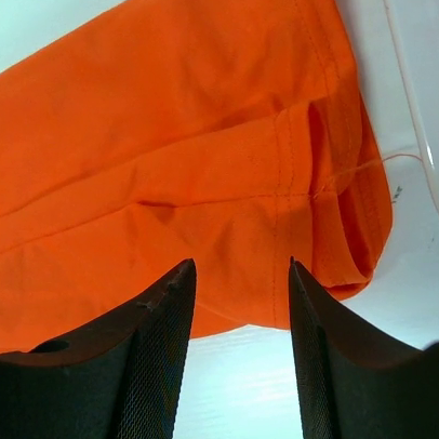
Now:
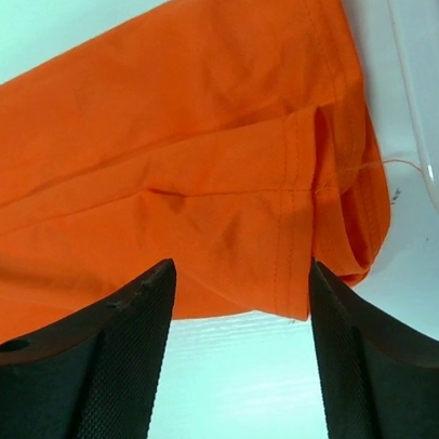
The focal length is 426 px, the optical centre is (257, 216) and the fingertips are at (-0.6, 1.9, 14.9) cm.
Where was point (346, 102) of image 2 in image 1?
[339, 94]
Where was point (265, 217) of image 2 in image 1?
[260, 226]
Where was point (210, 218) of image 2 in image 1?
[200, 230]
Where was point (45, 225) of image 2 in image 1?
[31, 246]
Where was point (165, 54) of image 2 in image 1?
[142, 50]
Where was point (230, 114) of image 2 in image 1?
[215, 113]
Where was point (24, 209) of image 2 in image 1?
[7, 228]
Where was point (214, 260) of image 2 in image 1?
[206, 274]
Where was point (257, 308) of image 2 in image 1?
[256, 323]
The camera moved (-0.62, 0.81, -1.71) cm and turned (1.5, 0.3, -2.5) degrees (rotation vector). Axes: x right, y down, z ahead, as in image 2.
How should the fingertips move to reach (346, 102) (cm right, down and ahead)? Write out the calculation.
Same point in image 1: (339, 94)
Lens distortion: small
Without the rotation = (339, 94) rotated by (-1.5, -0.3, 2.5) degrees = (341, 110)
Parallax in y = 110 − 102 = 8 px, too small to triangulate
Depth ≈ 21.3 cm
Right of the camera = (x − centre x) × depth / focal length = (346 − 257) × 21.3 / 426 = 4.5 cm
Down from the camera = (y − centre y) × depth / focal length = (102 − 216) × 21.3 / 426 = -5.7 cm
From the fingertips = (right, down, depth) − fingertips = (4.5, -5.7, 21.3) − (-0.6, 1.9, 14.9) = (5.1, -7.6, 6.4) cm
Between the fingers? no
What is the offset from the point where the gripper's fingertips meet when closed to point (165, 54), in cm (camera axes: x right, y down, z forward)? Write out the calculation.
Same point in image 1: (142, 50)
Lens distortion: small, but the parallax is too slight for a reliable depth
Depth ≈ 24.5 cm
Right of the camera = (x − centre x) × depth / focal length = (165 − 257) × 24.5 / 426 = -5.3 cm
Down from the camera = (y − centre y) × depth / focal length = (54 − 216) × 24.5 / 426 = -9.3 cm
From the fingertips = (right, down, depth) − fingertips = (-5.3, -9.3, 24.5) − (-0.6, 1.9, 14.9) = (-4.7, -11.2, 9.6) cm
Between the fingers? no
